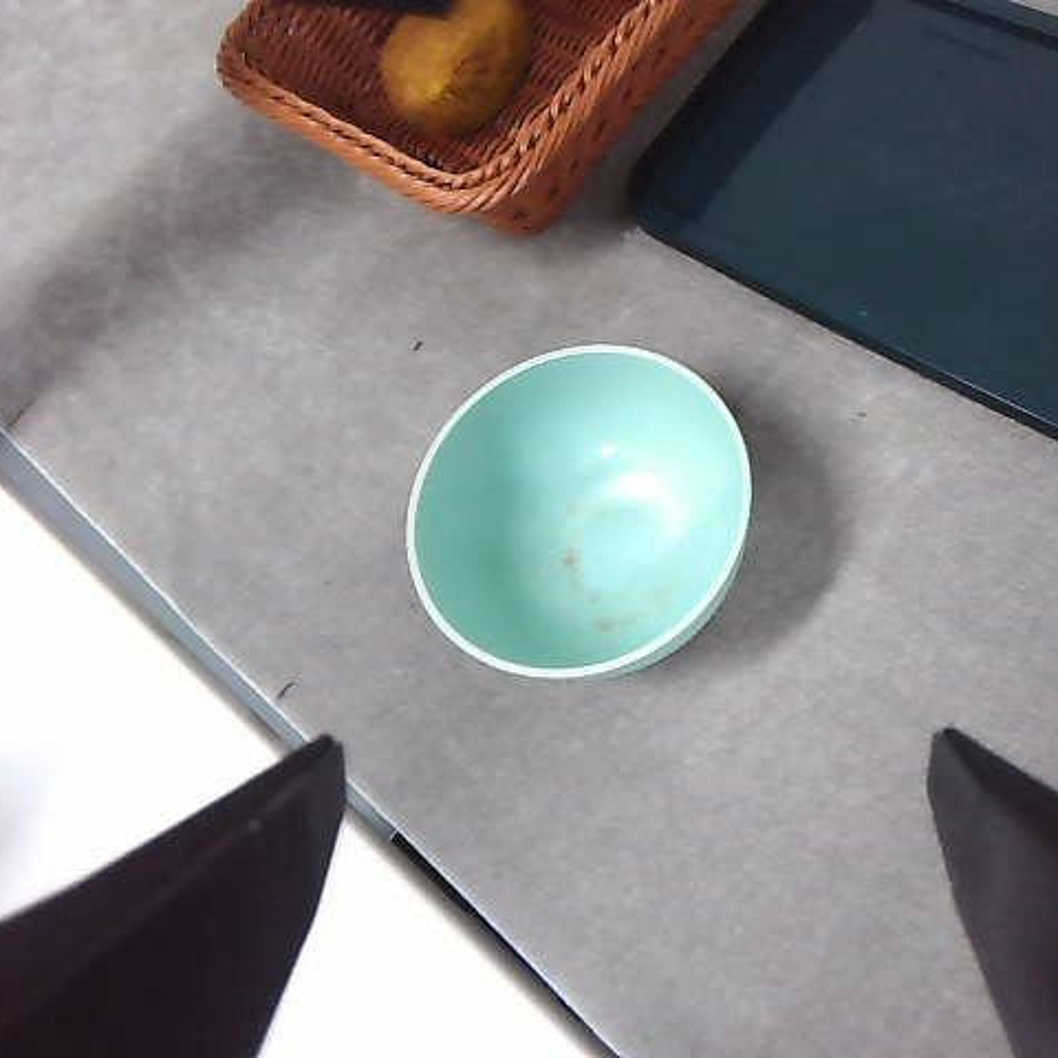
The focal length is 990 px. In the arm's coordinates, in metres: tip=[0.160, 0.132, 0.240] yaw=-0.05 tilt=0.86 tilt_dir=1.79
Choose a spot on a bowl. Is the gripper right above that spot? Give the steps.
Bowl: at (583, 497)
Where the gripper would land: (839, 911)
Error right in the image: about -0.086 m
Error up in the image: about 0.151 m
Image right, in the arm's axes = (cos(yaw), sin(yaw)) = (cos(-0.05), sin(-0.05)) = (0.999, -0.050)
Image up, in the arm's axes = (-sin(yaw), cos(yaw)) = (0.050, 0.999)
Move = error right * image right + error up * image up = -0.086 * (0.999, -0.050) + 0.151 * (0.050, 0.999) = (-0.078, 0.155) m
New position = tip + move = (0.160, 0.132) + (-0.078, 0.155) = (0.082, 0.287) m
Length of the move = sqrt((-0.078)^2 + 0.155^2) = 0.174 m
Lined up (within 0.02 m)? 0.174 >= 0.02, so no
